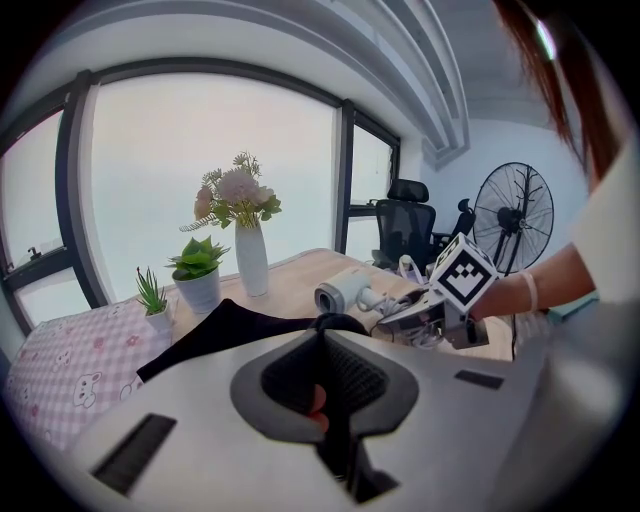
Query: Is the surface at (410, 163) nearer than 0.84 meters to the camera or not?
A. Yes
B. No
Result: B.
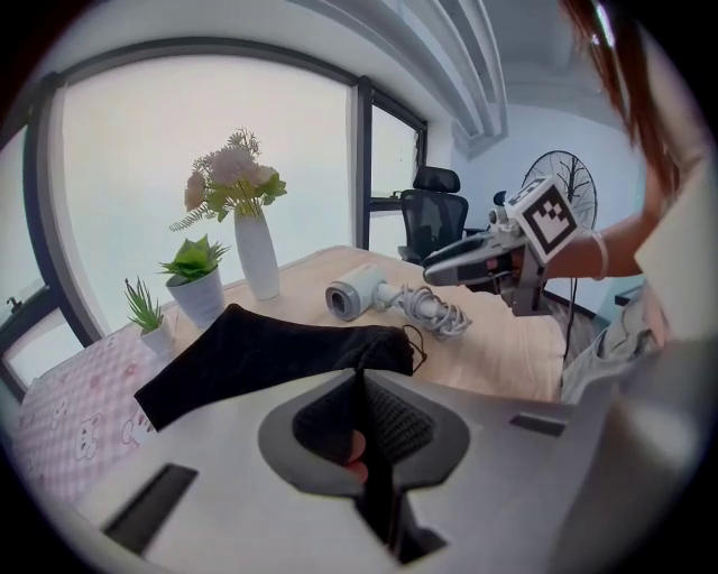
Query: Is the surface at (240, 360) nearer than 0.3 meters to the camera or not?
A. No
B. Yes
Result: B.
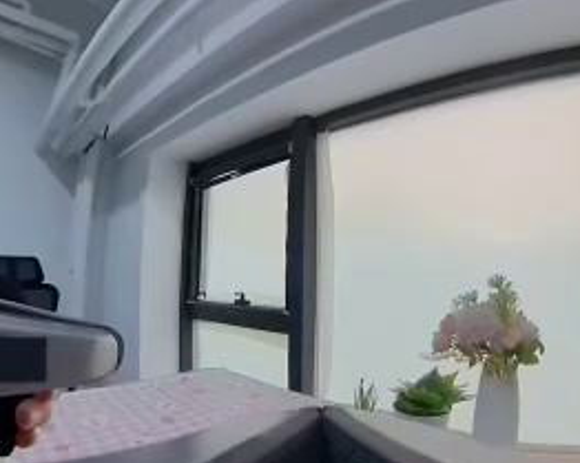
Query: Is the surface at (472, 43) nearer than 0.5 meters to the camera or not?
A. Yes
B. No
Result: B.
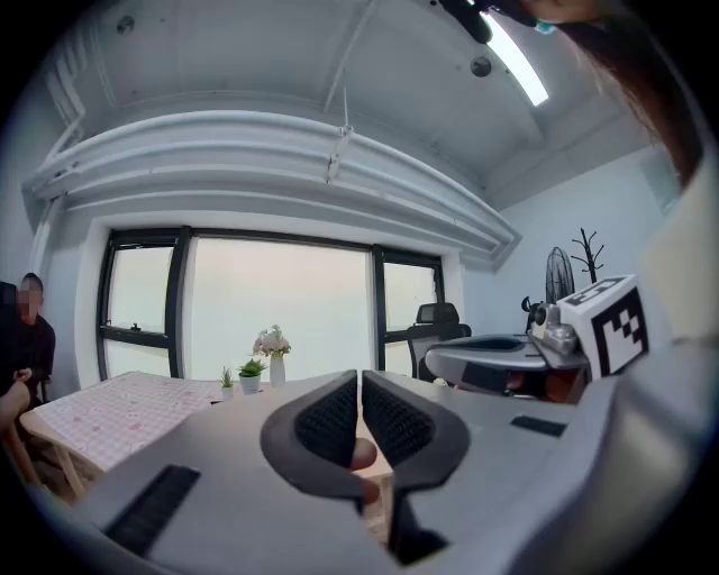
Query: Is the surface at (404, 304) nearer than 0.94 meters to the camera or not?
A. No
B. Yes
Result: A.
